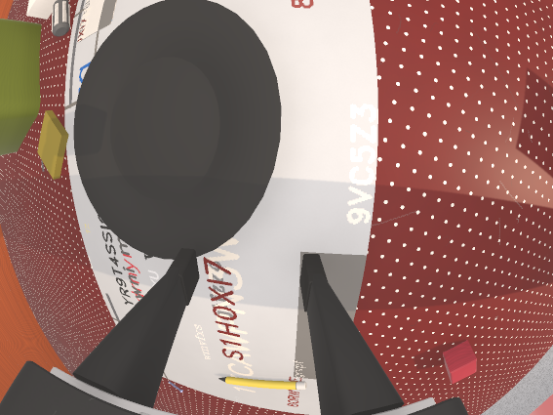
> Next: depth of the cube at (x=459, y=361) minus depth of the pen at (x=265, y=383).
-58 mm.
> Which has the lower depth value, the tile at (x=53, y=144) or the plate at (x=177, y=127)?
The plate.
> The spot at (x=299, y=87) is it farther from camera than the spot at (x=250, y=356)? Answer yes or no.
No.
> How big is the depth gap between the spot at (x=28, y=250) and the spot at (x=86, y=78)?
141 mm.
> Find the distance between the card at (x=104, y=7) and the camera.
107 mm.
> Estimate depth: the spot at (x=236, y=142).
112 mm.
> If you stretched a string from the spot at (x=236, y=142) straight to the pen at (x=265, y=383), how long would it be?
204 mm.
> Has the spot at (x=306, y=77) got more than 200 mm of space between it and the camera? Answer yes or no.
No.
